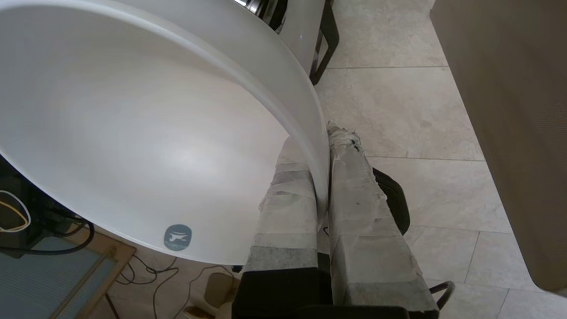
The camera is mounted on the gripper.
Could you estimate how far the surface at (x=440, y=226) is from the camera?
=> about 1.37 m
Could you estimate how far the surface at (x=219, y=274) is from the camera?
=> about 1.92 m
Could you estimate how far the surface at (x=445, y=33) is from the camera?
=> about 0.68 m
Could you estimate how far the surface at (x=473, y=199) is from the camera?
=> about 1.26 m
